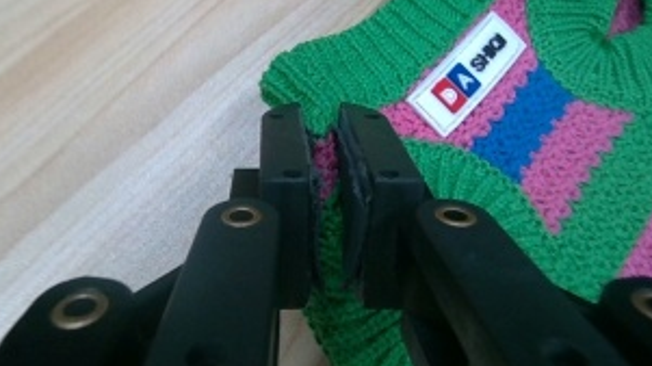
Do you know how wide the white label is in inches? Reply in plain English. The physical width of the white label comes out to 0.5 inches.
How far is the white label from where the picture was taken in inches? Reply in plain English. The range from the camera to the white label is 4.7 inches.
